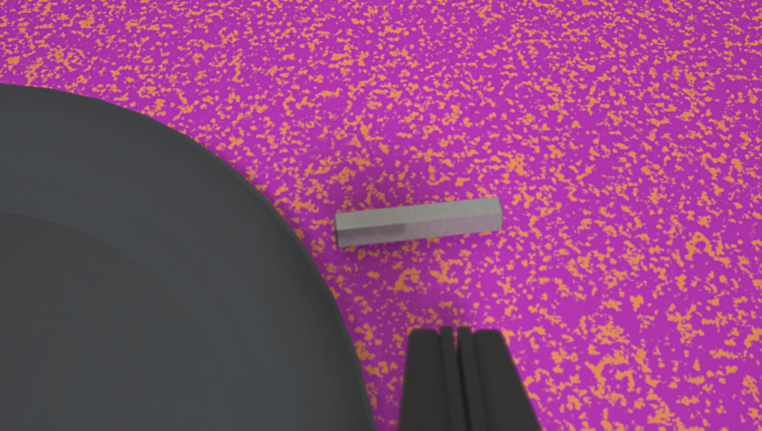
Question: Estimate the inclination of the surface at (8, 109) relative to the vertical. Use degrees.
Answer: 50

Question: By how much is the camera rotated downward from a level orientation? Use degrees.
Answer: 58

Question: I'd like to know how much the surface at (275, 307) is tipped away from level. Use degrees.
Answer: 31

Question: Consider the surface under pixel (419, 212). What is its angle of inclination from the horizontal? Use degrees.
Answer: 0

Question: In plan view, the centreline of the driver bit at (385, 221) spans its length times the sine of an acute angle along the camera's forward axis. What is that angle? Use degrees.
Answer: 6

